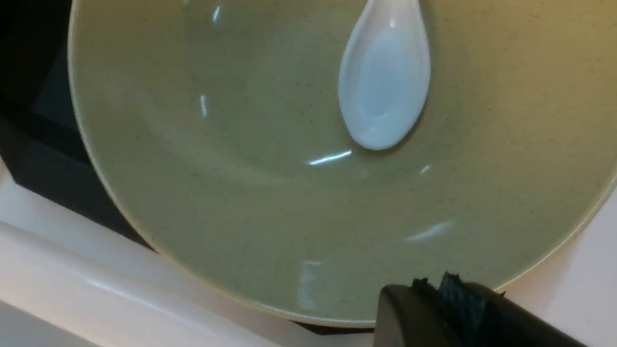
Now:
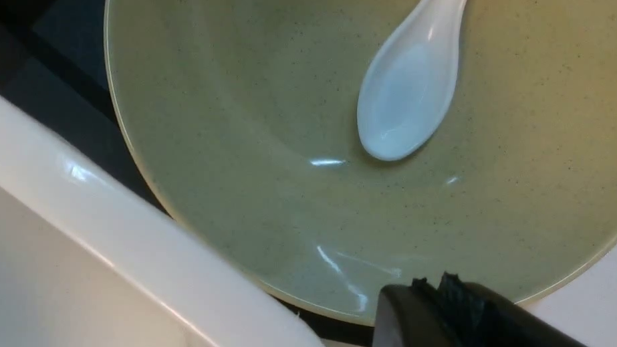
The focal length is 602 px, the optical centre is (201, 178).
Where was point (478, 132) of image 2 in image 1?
[465, 99]
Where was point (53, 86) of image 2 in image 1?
[57, 162]
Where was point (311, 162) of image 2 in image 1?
[310, 164]
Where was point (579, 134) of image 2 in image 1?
[560, 81]
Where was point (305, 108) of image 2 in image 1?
[294, 117]
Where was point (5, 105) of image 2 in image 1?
out of view
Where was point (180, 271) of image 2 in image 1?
[165, 339]
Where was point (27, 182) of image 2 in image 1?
[18, 291]
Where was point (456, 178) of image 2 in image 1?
[453, 150]
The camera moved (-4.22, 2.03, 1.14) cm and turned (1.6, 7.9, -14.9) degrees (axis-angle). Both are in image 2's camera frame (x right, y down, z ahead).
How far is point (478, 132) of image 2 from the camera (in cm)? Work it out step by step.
In image 1: (465, 99)
Lens distortion: small
With the camera's turn undone = (465, 99) rotated by (-1.6, -7.9, 14.9) degrees = (380, 176)
Shift in x = 380 − 478 = -98 px
Pixels from centre = 380 − 201 = 179 px
Depth = (focal length × move right − pixels from centre × move ahead) ÷ shift = (602 × (-4.22) − 179 × 1.14) ÷ (-98) = (-2540.44 − 204.06) ÷ (-98) = -2744.5 ÷ (-98) = 28.0 cm
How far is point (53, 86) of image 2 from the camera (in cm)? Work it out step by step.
In image 1: (57, 162)
Lens distortion: small
With the camera's turn undone = (57, 162) rotated by (-1.6, -7.9, 14.9) degrees = (-26, 129)
Shift in x = -26 − 53 = -79 px
Pixels from centre = -26 − 201 = -227 px
Depth = (focal length × move right − pixels from centre × move ahead) ÷ shift = (602 × (-4.22) − (-227) × 1.14) ÷ (-79) = (-2540.44 − (-258.78)) ÷ (-79) = -2281.66 ÷ (-79) = 28.9 cm
